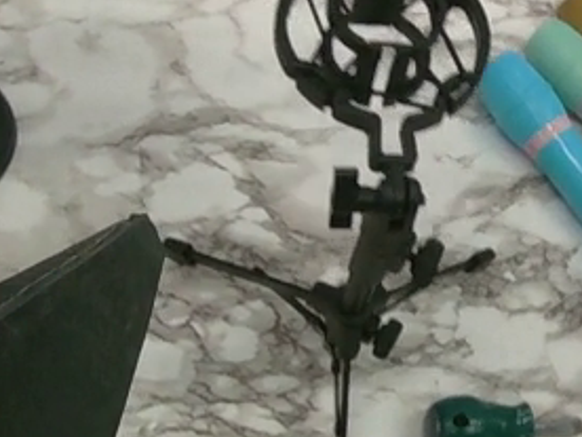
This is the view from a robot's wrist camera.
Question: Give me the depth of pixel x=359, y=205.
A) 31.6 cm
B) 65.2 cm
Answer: A)

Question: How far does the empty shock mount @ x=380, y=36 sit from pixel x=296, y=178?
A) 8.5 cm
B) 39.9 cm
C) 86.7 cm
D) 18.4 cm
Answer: D)

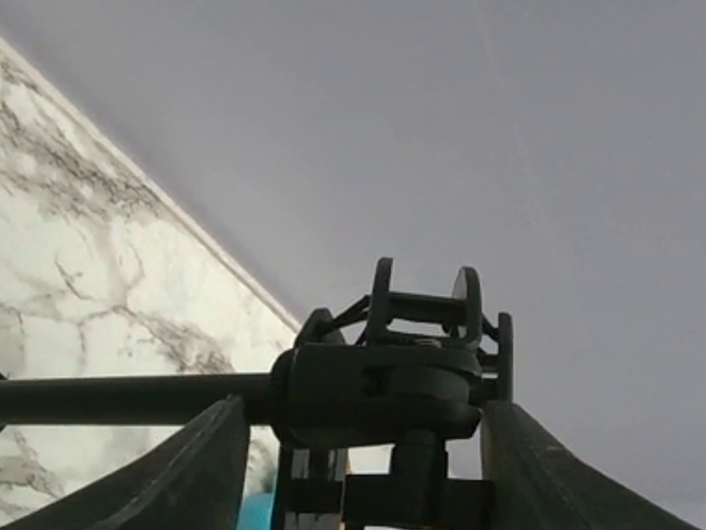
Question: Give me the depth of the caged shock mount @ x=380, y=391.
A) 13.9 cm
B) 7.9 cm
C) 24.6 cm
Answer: A)

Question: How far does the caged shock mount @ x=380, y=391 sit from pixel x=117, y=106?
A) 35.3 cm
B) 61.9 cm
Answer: A)

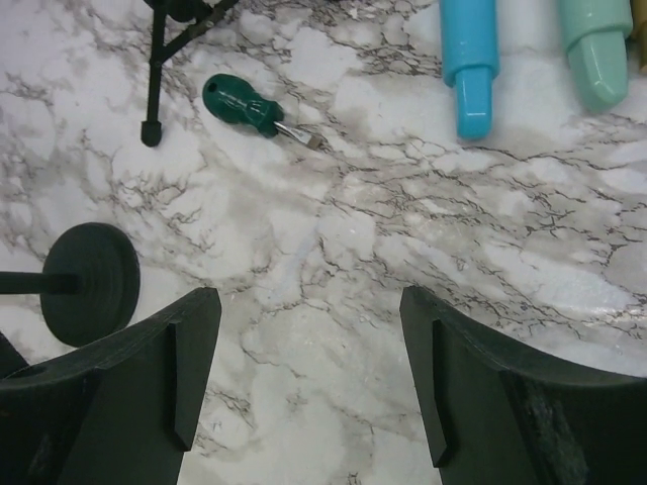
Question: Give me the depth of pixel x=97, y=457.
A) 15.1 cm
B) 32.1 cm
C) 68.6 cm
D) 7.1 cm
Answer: D)

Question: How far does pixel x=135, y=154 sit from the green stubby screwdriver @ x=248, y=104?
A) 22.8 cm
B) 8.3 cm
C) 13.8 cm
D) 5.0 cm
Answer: C)

